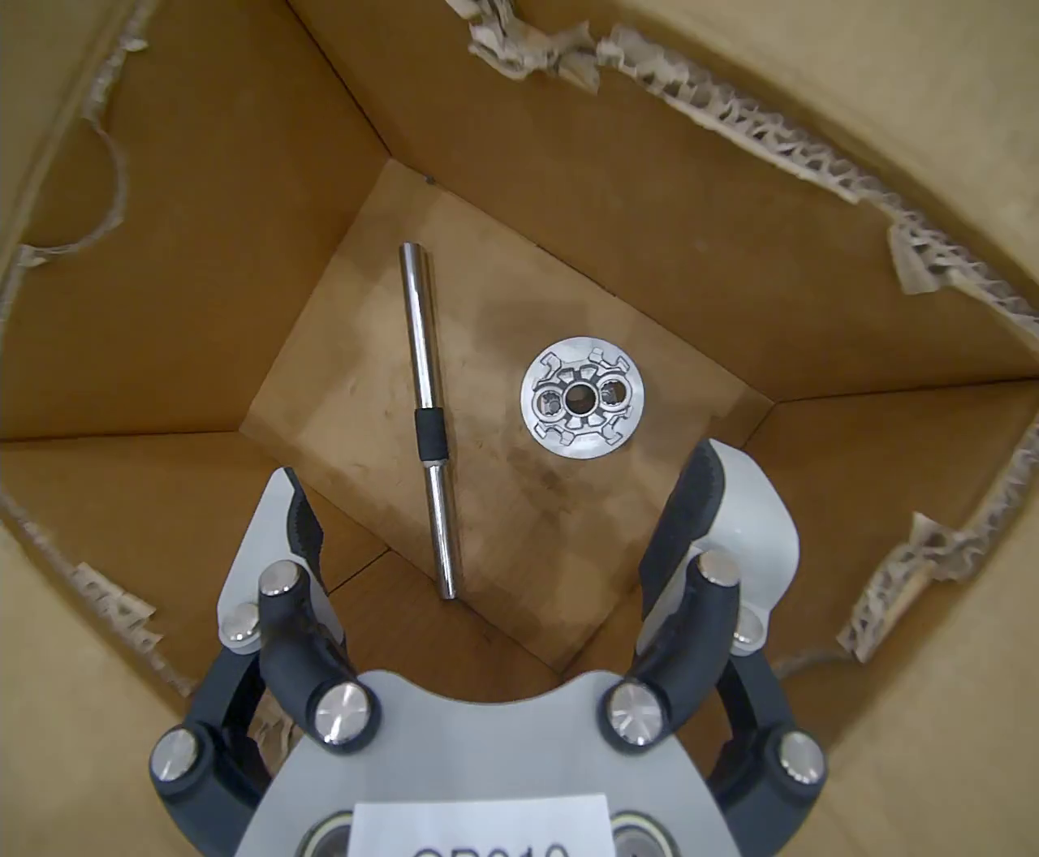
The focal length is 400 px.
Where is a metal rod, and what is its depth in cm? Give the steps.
Pixel: (428, 423)
Edge pixels: (411, 242), (449, 599)
Size in the image = sqrt((449 - 411)^2 + (599 - 242)^2) = 359 px
Real size: about 22.7 cm
Distance from the camera = focal length * real size / size in the image = 400 * 22.7 / 359 = 25.3 cm
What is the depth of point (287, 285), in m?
0.250
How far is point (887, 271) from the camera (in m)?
0.098
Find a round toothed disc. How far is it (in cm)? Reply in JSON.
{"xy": [581, 398], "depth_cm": 24.4}
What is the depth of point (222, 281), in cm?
21.0
